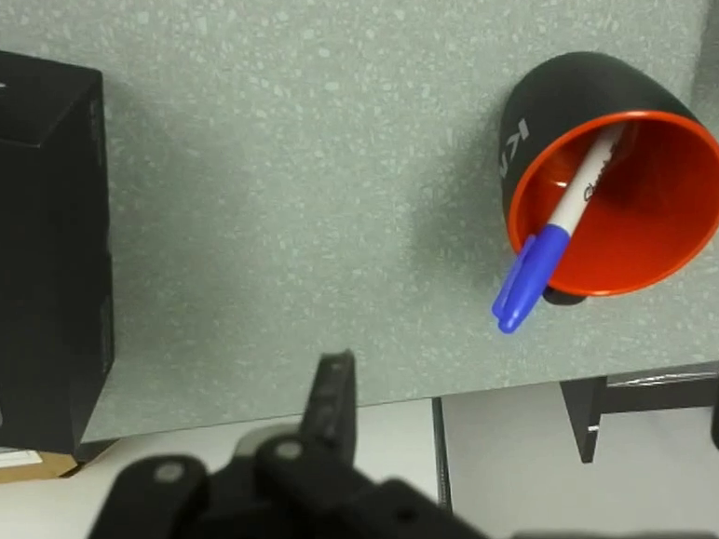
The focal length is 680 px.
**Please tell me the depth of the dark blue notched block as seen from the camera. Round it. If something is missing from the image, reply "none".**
none

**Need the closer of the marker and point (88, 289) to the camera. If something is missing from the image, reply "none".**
The marker.

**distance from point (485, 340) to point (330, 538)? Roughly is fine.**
~359 millimetres.

